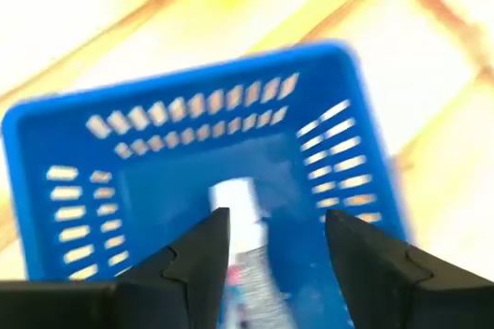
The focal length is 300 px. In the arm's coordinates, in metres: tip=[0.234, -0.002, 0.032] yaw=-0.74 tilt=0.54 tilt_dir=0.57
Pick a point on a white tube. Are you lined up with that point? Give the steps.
White tube: pixel (238, 220)
Spot straight below the gripper: (261, 223)
Gap right in the image ≈ -0.013 m
Gap up in the image ≈ 0.002 m
Image right, in the arm's axes = (cos(yaw), sin(yaw)) = (cos(-0.74), sin(-0.74)) = (0.738, -0.674)
Image up, in the arm's axes = (-sin(yaw), cos(yaw)) = (0.674, 0.738)
Move = gap right · image right + gap up · image up = -0.013 · (0.738, -0.674) + 0.002 · (0.674, 0.738) = (-0.008, 0.010) m
Goal = tip + move = (0.234, -0.002) + (-0.008, 0.010) = (0.226, 0.008) m
Length of the move = √((-0.008)² + 0.010²) = 0.013 m
Lined up (within 0.02 m)? 0.013 < 0.02, so yes
